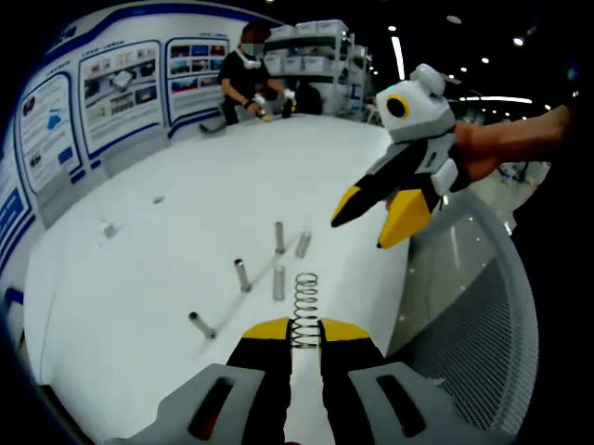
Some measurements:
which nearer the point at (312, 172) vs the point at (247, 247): the point at (247, 247)
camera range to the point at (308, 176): 0.54m
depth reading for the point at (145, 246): 0.31m
